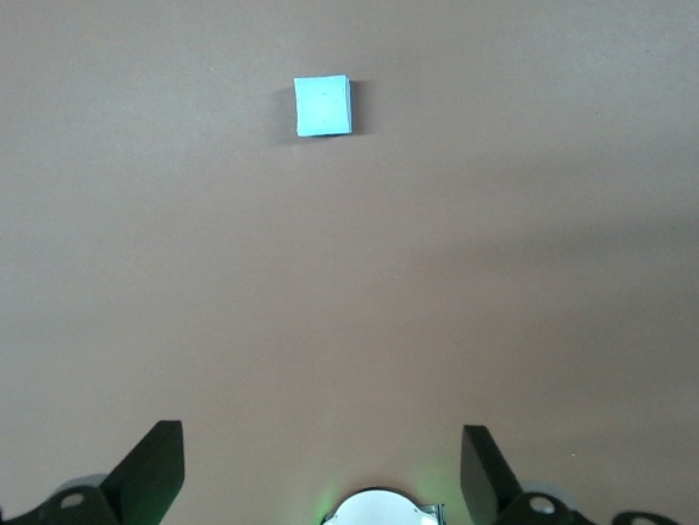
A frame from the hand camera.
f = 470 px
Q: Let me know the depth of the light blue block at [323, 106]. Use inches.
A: 20.9in.
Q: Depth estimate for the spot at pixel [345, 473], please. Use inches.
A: 28.6in.
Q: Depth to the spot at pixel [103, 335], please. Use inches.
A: 26.9in.
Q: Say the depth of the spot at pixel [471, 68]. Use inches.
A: 22.2in.
